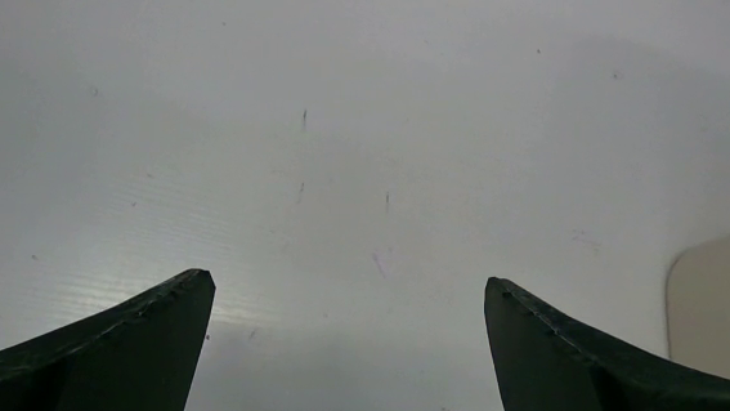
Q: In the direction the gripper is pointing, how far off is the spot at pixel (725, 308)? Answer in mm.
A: 108 mm
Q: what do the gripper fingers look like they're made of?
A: dark plastic or rubber
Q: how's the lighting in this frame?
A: It's fairly dim and greyish, with a soft glare on the surface at the lower left.
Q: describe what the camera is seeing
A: Two dark gripper fingers point in from the bottom corners over a scuffed, pale surface, with part of a beige rounded object at the right edge.
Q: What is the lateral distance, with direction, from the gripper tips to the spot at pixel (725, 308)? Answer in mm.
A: Right 268 mm
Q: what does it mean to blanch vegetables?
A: boil briefly, then chill in ice water
